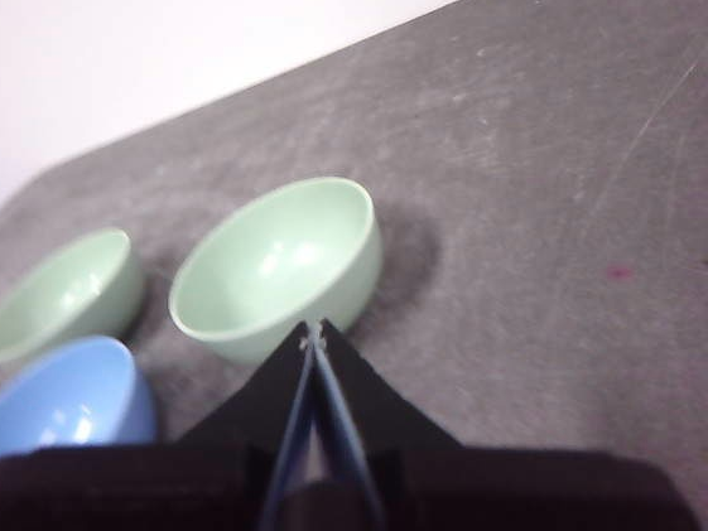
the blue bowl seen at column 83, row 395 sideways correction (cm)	14.7 to the left
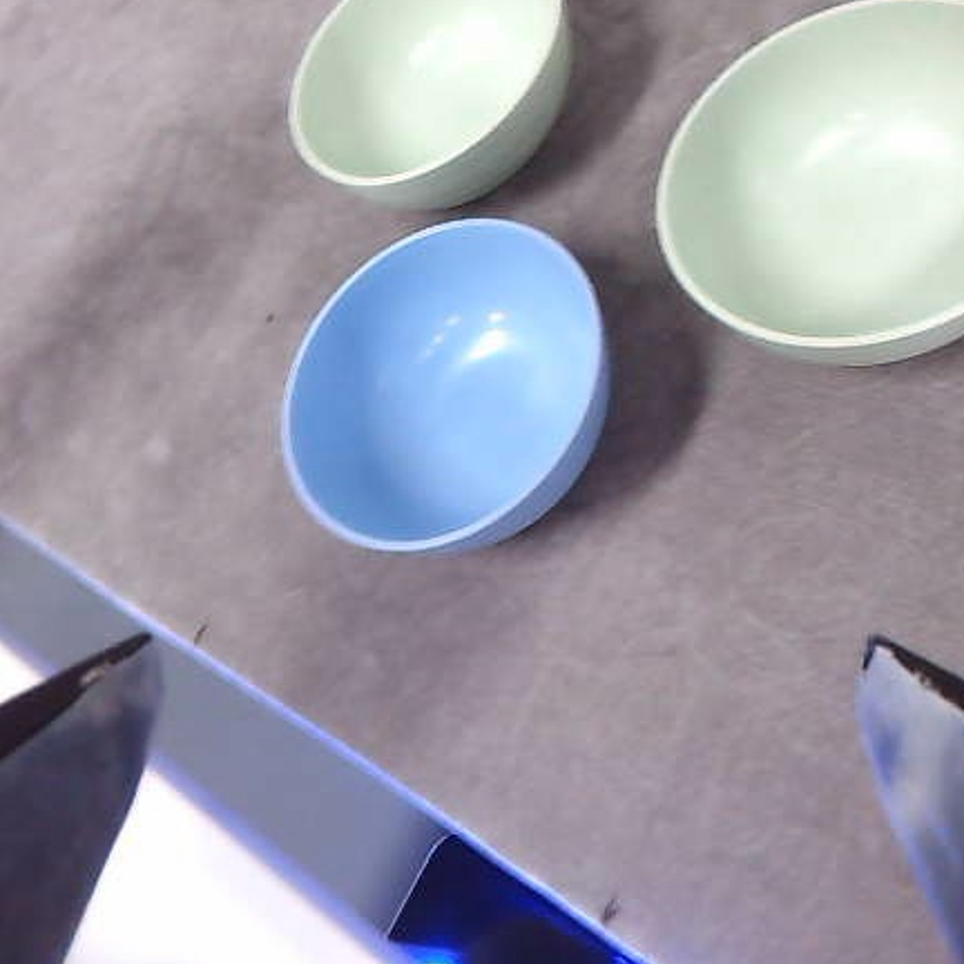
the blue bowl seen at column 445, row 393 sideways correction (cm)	3.0 to the left
